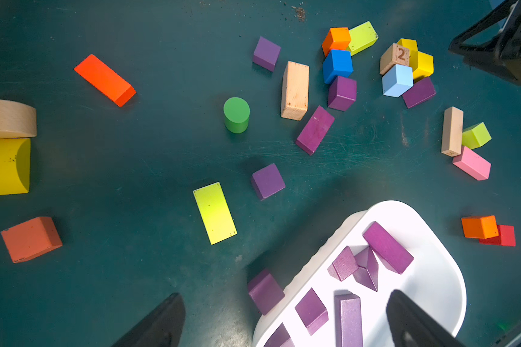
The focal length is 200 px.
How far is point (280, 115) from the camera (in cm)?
27.6
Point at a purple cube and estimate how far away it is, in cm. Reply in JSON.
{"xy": [265, 290], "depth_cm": 21.5}
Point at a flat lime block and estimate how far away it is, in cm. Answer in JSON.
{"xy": [215, 213], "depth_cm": 22.5}
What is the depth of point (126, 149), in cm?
22.5
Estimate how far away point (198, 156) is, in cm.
24.3
